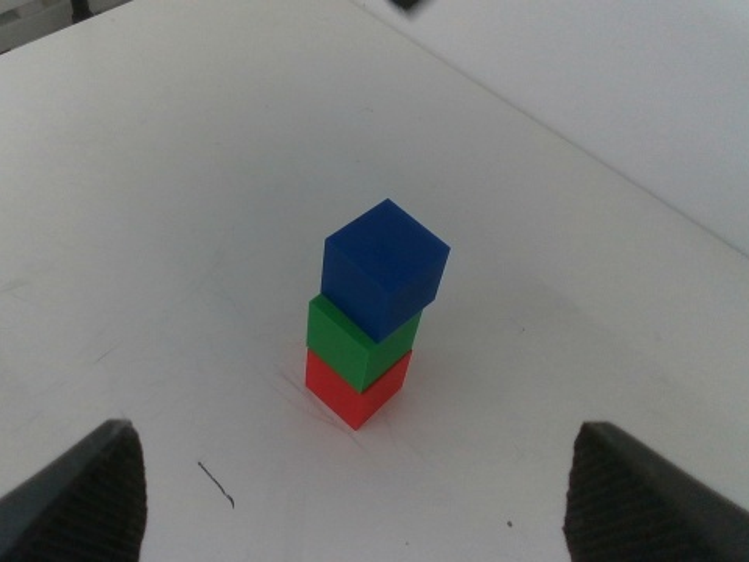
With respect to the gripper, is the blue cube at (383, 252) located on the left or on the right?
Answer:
Pretty sure it's right.
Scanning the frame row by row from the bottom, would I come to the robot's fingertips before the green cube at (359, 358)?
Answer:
Yes.
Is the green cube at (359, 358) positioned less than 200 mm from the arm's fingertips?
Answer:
No.
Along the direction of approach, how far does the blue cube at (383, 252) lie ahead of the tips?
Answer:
The blue cube at (383, 252): 26.5 cm.
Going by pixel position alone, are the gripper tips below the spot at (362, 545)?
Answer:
No.
